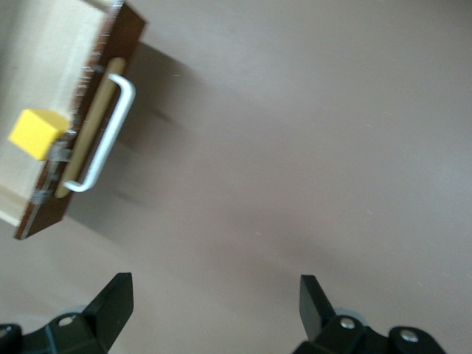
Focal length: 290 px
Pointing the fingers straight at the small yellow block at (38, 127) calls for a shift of 0.24 metres left and 0.10 metres up.
